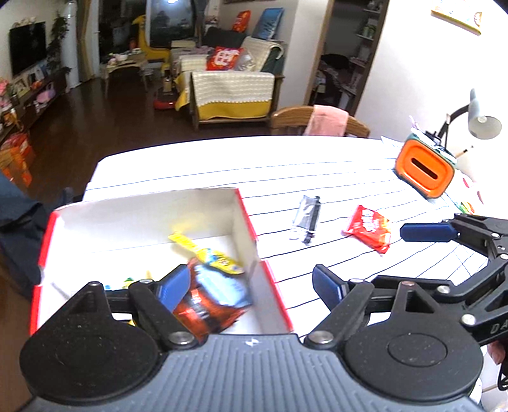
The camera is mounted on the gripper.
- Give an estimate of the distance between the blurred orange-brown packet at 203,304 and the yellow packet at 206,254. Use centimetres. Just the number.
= 10.5
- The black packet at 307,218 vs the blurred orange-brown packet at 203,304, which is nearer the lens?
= blurred orange-brown packet
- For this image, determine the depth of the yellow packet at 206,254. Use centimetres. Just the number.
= 34.1
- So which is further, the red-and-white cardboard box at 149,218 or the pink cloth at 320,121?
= pink cloth
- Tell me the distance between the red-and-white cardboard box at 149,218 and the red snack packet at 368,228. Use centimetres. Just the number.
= 38.9
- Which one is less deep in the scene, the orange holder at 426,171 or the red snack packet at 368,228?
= red snack packet
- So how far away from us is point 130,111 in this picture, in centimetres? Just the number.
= 222.8
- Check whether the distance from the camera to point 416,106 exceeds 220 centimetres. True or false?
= False
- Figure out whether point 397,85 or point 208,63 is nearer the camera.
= point 397,85
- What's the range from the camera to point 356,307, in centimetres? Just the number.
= 7.4
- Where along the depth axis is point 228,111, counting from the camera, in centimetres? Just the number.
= 193.4
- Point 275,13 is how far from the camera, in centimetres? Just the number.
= 164.5
